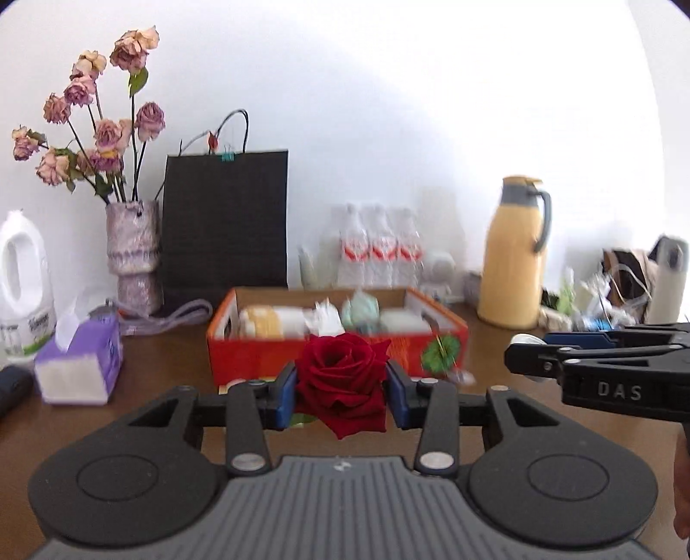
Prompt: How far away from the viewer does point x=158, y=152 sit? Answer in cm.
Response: approximately 60.2 centimetres

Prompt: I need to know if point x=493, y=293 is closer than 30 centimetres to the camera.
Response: nope

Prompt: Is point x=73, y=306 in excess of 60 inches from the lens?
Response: nope

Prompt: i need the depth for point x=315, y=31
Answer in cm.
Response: approximately 59.1 centimetres

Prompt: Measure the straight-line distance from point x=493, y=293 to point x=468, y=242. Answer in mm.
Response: approximately 208 millimetres

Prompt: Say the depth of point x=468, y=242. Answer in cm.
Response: approximately 78.6 centimetres

